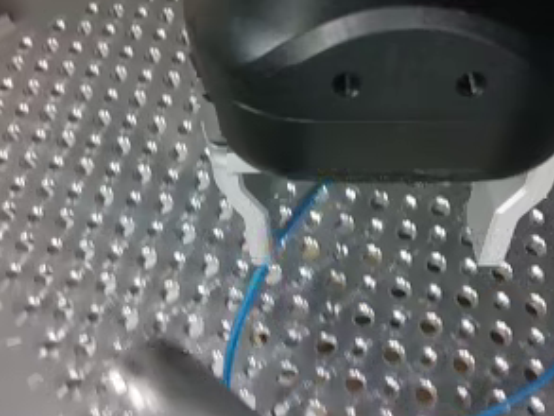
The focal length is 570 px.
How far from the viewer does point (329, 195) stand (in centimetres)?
26.6

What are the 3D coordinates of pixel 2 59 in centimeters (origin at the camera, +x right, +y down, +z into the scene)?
(-14.4, -7.8, 32.3)

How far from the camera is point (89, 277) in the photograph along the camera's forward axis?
0.260 m

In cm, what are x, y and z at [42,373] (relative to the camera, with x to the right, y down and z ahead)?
(-9.5, 6.8, 24.3)

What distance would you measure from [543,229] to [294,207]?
0.370 feet

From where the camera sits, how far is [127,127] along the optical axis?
0.295m

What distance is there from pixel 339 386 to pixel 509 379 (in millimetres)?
68

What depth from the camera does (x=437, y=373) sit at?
0.224 meters

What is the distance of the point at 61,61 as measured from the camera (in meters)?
0.318

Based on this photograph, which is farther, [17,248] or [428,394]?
[17,248]

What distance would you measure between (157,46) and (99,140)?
6.3 centimetres

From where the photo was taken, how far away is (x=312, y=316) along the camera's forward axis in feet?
0.790

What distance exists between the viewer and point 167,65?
0.310 meters

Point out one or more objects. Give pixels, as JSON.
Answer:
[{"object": "blue cable", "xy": [250, 303]}]

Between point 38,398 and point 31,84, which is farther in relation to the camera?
point 31,84

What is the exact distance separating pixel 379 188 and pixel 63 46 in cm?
18.7

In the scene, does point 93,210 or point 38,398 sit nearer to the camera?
point 38,398

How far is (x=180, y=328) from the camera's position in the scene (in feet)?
0.803
